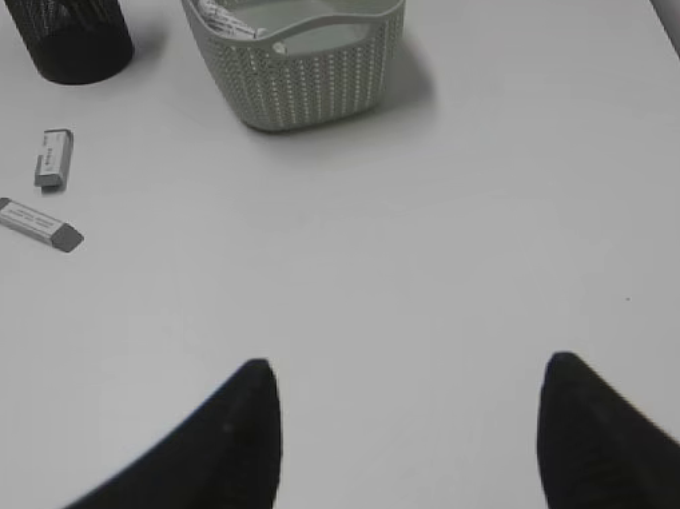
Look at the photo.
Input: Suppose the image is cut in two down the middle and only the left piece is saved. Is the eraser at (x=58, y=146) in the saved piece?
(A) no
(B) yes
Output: B
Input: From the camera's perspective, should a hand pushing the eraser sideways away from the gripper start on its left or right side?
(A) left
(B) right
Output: B
